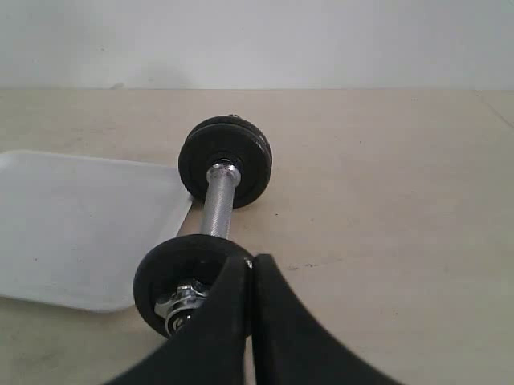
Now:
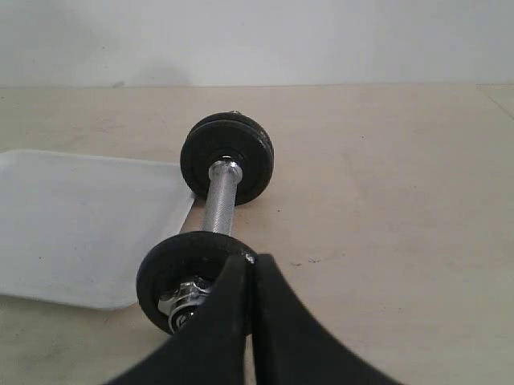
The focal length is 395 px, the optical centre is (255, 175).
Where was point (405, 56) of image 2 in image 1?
[403, 61]
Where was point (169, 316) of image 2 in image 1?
[165, 319]
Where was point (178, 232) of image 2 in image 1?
[176, 235]
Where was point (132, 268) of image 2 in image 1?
[129, 270]
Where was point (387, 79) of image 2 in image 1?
[385, 83]
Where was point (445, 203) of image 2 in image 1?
[442, 208]
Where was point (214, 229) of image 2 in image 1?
[212, 232]
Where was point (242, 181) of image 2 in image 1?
[240, 184]
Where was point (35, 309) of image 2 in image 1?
[32, 311]
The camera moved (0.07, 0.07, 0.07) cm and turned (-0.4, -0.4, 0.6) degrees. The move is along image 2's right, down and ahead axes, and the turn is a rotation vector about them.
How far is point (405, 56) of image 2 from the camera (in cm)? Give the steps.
Same point in image 1: (403, 61)
Lens distortion: small
With the camera's turn undone = (403, 61) rotated by (0.4, 0.4, -0.6) degrees = (405, 56)
Parallax in x = 405 - 405 = 0 px, too small to triangulate
Depth by eye: about 63.1 cm
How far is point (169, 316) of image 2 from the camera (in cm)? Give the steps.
Same point in image 1: (165, 319)
Lens distortion: small
With the camera's turn undone = (165, 319) rotated by (0.4, 0.4, -0.6) degrees = (170, 317)
Parallax in x = 170 - 169 = 1 px, too small to triangulate
Depth by eye: about 25.7 cm
